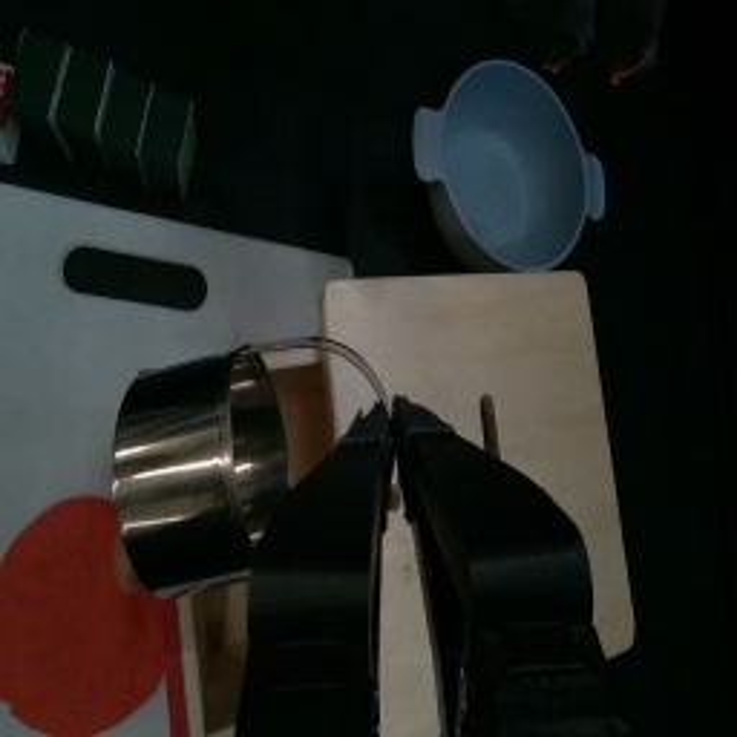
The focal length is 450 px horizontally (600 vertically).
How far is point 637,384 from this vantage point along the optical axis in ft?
1.287

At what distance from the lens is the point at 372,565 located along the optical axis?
7.2 cm

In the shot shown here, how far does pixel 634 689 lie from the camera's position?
35.4 centimetres

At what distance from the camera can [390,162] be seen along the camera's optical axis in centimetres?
33.7

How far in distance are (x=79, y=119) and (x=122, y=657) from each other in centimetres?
22.3

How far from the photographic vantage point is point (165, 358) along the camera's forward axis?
274 millimetres

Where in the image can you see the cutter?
(197,476)

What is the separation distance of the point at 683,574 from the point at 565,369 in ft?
0.874

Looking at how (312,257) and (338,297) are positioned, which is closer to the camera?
(338,297)

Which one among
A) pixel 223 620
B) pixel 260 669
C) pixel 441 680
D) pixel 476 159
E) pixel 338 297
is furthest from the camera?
pixel 476 159

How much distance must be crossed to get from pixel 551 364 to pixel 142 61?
290mm

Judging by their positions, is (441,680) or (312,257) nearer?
(441,680)

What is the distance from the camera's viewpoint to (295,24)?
33.0 centimetres

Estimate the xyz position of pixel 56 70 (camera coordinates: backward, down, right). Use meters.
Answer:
(-0.243, -0.122, -0.170)

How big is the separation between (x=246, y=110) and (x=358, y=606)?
30.0 centimetres

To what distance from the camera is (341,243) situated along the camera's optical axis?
31.8 centimetres

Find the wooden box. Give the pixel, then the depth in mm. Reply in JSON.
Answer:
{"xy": [487, 375], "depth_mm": 212}

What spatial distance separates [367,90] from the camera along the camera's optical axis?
0.340 metres

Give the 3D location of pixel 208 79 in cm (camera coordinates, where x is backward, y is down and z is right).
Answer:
(-30.4, -14.7, -10.8)
